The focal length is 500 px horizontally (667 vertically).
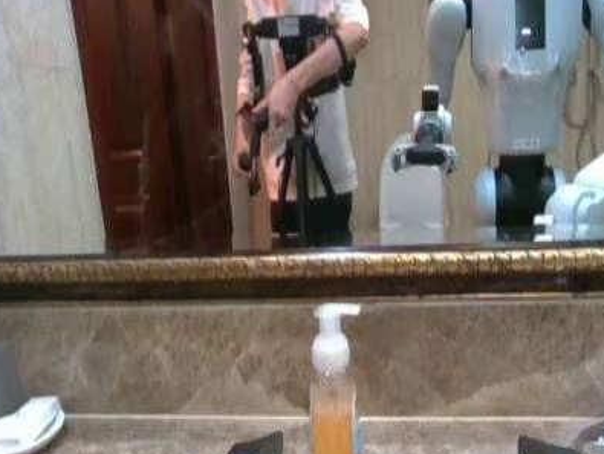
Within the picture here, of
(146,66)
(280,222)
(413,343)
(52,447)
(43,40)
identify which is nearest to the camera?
(413,343)

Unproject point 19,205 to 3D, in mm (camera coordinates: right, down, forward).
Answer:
(-556, -27, 1084)

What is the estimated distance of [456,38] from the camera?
1195 millimetres

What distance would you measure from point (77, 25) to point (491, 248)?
1.069 m

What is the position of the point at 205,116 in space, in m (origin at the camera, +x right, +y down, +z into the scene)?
(-0.349, -0.302, 1.950)

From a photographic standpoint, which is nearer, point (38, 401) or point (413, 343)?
point (413, 343)

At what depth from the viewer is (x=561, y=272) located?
0.540 metres

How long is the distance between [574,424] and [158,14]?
177.2cm

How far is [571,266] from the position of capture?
0.536 meters

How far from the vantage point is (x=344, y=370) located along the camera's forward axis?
1.692 ft

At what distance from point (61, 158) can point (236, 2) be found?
2.978ft

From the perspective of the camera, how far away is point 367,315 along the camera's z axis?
0.605m

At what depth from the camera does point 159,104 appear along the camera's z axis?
195.2 cm

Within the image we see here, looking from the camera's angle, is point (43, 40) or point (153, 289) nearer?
point (153, 289)

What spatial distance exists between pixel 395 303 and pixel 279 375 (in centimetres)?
16.6

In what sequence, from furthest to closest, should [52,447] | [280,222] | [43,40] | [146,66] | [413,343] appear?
[146,66]
[280,222]
[43,40]
[52,447]
[413,343]

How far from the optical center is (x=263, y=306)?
2.080 ft

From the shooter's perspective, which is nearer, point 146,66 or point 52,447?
point 52,447

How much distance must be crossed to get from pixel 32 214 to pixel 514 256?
0.975m

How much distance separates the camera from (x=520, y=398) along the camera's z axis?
1.860 ft

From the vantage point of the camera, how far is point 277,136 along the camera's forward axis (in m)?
1.604

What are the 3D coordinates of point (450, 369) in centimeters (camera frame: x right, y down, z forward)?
(18.2, 13.1, 58.5)

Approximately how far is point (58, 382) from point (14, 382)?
58 millimetres
